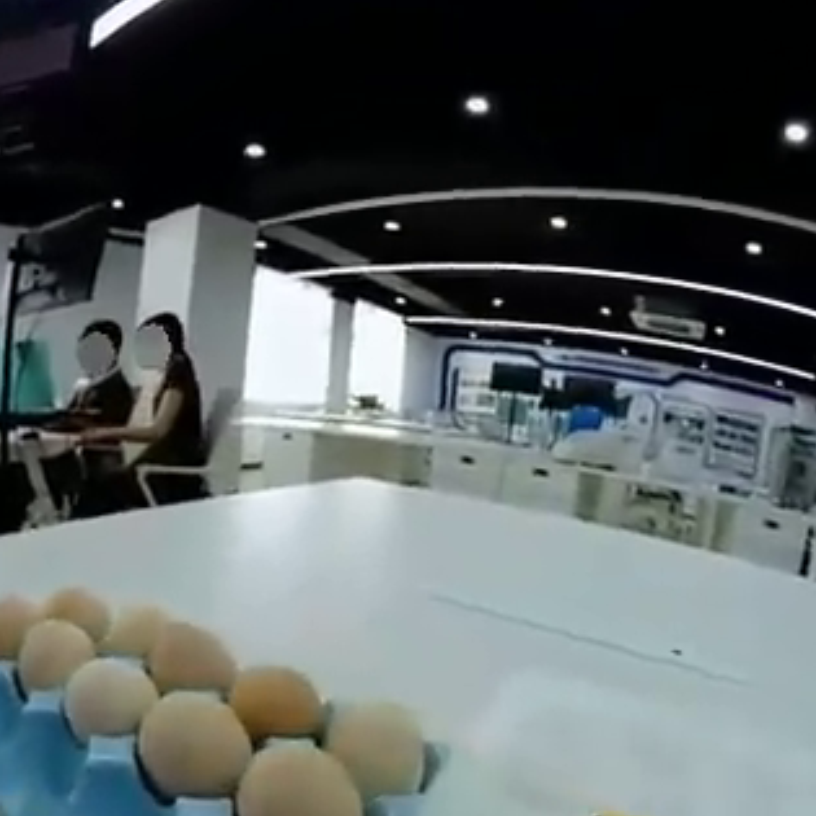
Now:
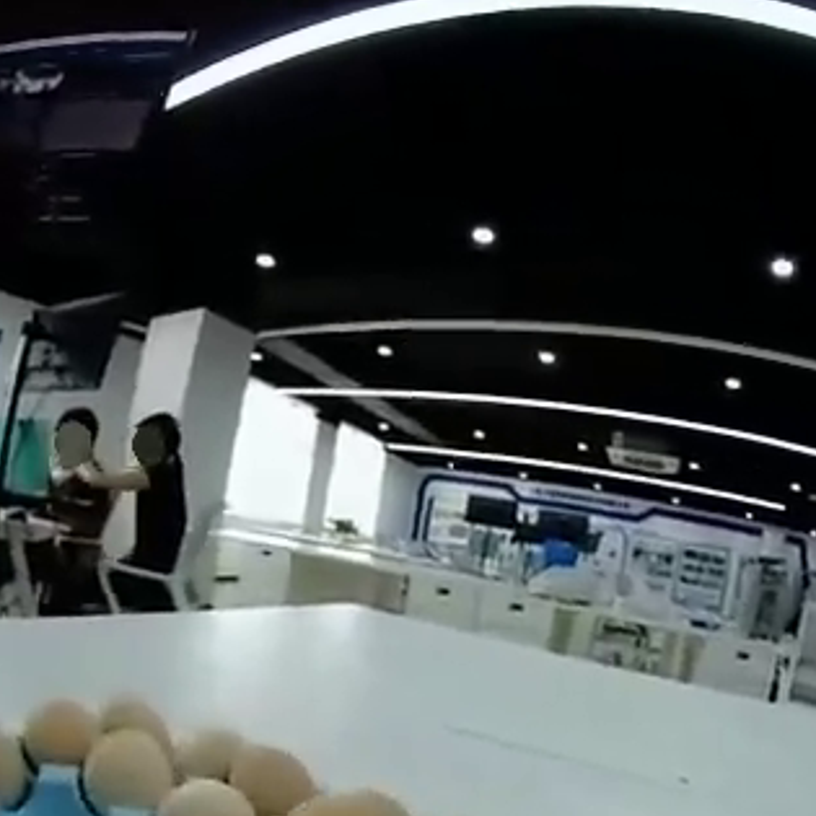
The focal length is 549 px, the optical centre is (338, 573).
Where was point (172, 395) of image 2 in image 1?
[177, 293]
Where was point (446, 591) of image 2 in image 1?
[471, 460]
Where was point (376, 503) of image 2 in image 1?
[400, 377]
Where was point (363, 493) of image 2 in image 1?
[386, 368]
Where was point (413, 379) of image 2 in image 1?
[424, 252]
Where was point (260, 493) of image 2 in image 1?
[280, 378]
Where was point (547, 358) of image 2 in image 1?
[560, 224]
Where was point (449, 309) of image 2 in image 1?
[453, 180]
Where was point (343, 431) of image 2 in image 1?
[360, 308]
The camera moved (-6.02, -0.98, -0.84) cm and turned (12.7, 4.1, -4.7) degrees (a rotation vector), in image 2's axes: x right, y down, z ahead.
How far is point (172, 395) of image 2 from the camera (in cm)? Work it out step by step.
In image 1: (177, 293)
Lens distortion: too large to triangulate
Depth ~ 440.7 cm
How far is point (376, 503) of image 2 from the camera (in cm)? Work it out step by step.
In image 1: (400, 377)
Lens distortion: too large to triangulate
Depth ~ 635.4 cm
